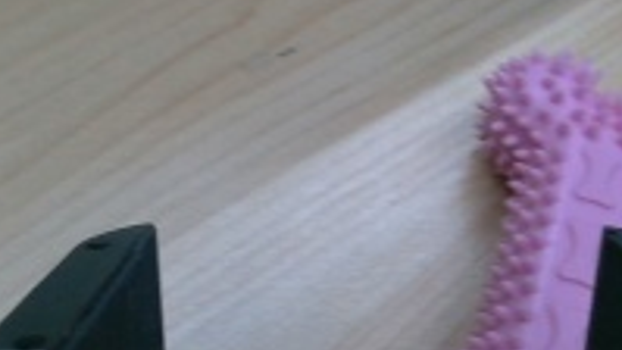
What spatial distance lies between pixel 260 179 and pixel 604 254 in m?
0.10

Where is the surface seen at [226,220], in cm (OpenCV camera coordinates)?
(-2.2, 1.2, 17.6)

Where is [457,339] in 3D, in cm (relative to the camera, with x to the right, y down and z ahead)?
(3.5, 3.9, 15.7)

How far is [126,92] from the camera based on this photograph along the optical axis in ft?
0.66

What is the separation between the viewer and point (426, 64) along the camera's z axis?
20.7 cm

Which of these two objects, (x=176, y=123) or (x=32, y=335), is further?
(x=176, y=123)

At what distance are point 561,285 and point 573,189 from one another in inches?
0.97

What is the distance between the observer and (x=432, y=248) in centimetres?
17.1

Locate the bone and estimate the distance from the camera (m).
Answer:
(548, 326), 0.131 m

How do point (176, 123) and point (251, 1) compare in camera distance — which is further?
point (251, 1)

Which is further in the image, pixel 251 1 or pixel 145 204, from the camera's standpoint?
pixel 251 1

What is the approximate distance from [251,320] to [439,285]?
47 millimetres

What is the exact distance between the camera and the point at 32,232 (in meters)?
0.17

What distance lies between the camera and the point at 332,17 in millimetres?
218

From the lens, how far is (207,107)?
19.7 centimetres

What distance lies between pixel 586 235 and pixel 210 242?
89 mm

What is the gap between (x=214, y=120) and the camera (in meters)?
0.19

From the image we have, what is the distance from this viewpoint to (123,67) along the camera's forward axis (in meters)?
0.21
